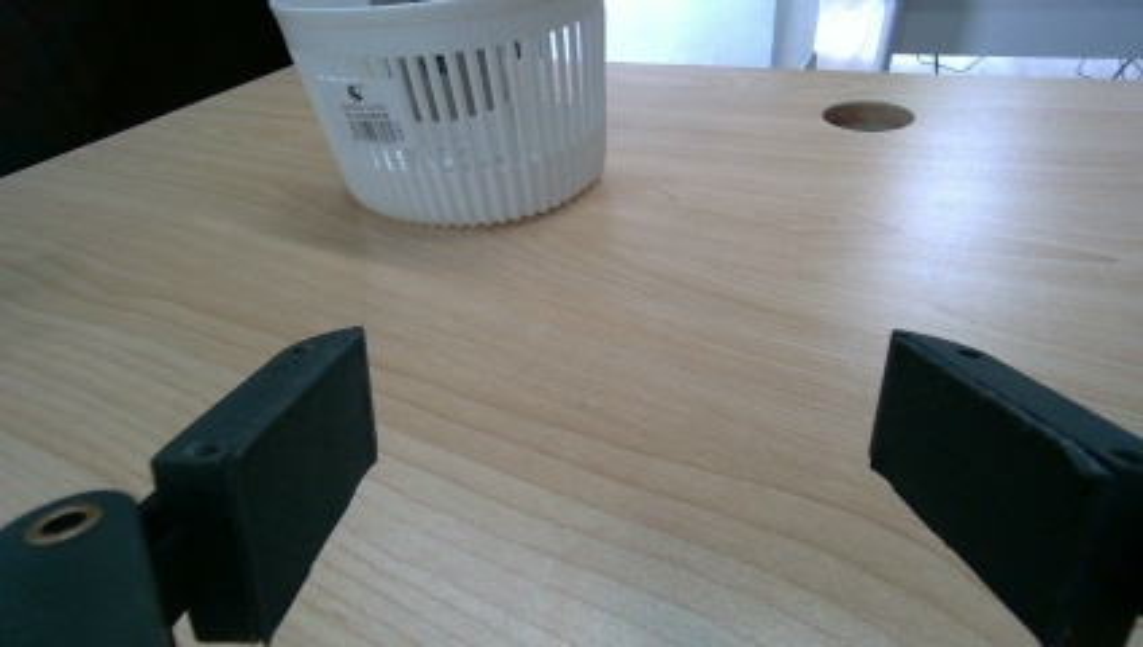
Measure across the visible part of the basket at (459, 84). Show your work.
Real size ≈ 13.4 cm
Opposite edges: (319, 113), (605, 113)
Size in the image = 605 - 319 = 286 px
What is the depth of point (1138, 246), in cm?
22.4
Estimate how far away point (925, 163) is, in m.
0.294
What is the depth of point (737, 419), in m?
0.178
